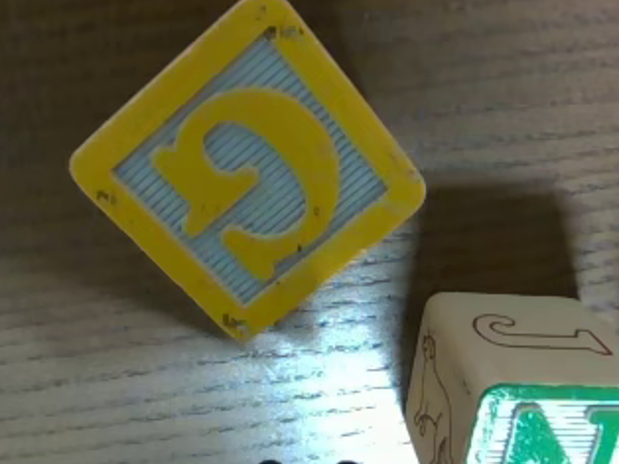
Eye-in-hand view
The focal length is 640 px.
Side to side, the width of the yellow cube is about 3 centimetres.
